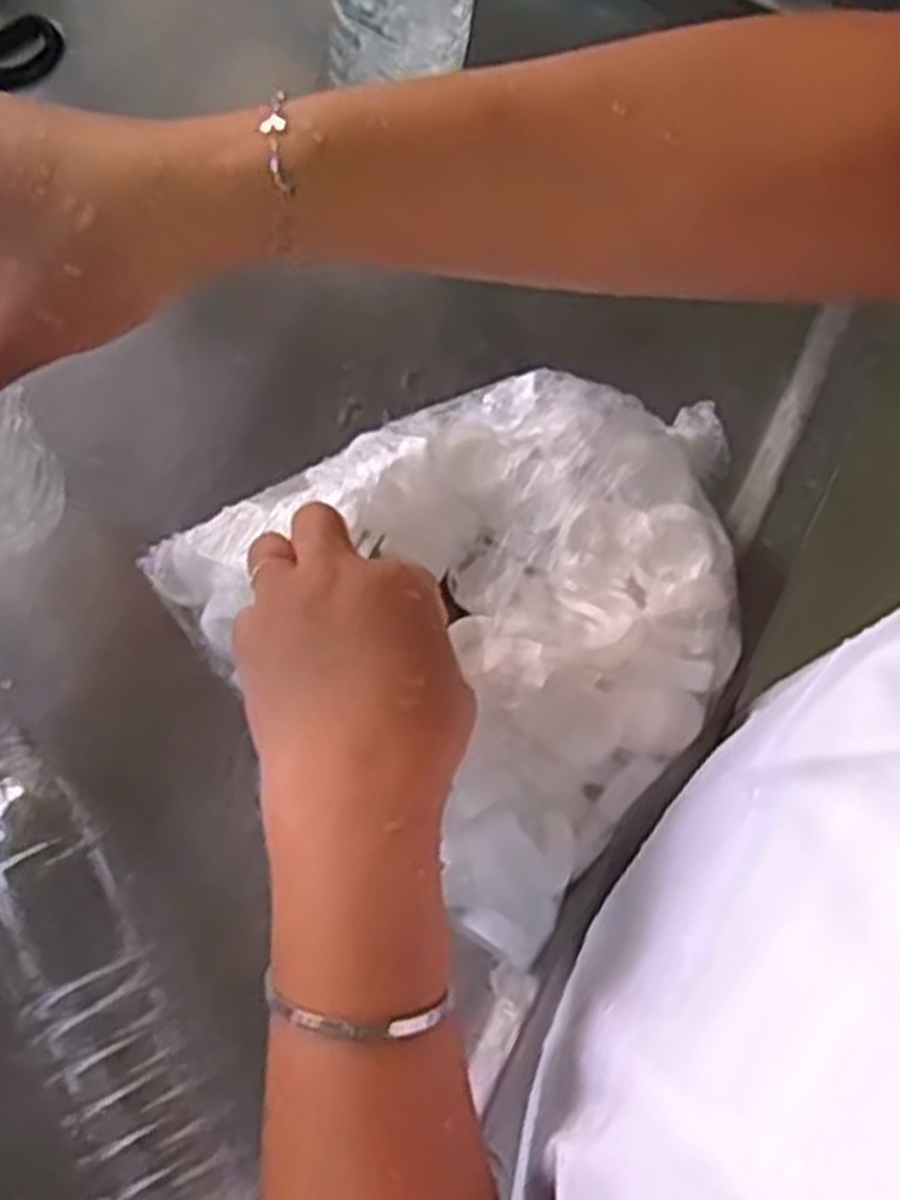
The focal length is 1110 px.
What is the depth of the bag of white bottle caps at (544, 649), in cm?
47.0
